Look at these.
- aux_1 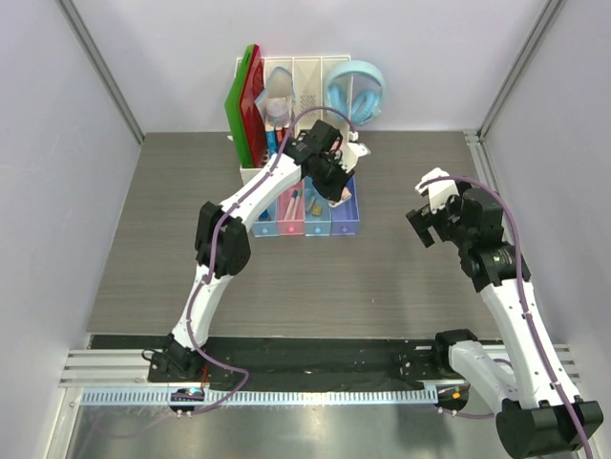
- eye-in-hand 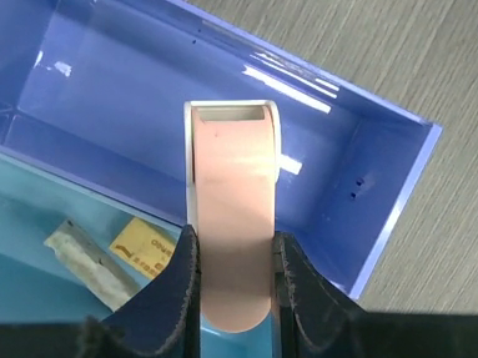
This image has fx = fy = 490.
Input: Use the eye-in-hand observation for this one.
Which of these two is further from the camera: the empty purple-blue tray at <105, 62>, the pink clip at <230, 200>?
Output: The empty purple-blue tray.
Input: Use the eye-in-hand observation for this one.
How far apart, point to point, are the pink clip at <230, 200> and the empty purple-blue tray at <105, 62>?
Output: About 5.4 inches.
